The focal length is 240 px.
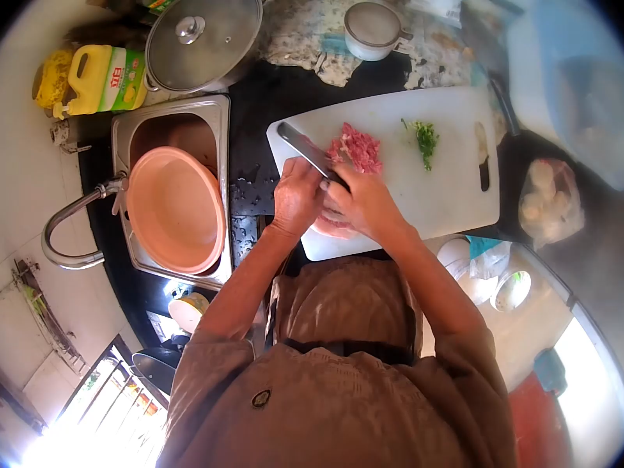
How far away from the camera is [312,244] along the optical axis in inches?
19.41

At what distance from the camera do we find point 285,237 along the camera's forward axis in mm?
382

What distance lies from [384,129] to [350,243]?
0.769 ft

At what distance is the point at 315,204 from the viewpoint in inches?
15.10

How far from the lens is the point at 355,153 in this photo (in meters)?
0.394

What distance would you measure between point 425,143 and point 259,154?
30.7cm

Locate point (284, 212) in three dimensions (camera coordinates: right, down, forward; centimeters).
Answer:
(-4.4, -3.4, 38.1)

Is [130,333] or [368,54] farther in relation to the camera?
[130,333]

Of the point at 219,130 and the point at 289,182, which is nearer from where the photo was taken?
the point at 289,182

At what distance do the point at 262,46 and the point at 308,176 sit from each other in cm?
25.7

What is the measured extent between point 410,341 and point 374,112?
0.412 m

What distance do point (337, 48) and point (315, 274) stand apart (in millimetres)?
468

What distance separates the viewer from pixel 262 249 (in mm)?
377

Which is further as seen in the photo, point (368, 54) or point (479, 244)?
point (479, 244)

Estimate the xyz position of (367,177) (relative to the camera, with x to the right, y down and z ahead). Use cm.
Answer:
(7.6, -7.8, 31.8)

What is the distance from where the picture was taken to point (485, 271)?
2.554ft

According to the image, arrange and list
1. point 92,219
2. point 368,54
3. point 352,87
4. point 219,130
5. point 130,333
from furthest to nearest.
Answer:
point 130,333
point 92,219
point 219,130
point 352,87
point 368,54

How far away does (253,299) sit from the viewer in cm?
34.7

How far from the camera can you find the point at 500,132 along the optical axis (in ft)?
1.116

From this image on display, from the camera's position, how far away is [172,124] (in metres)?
0.556

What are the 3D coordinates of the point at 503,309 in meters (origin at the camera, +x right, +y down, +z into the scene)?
(1.145, 0.435, 1.039)

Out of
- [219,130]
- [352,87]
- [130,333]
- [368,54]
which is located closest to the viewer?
[368,54]

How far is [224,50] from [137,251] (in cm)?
60.4
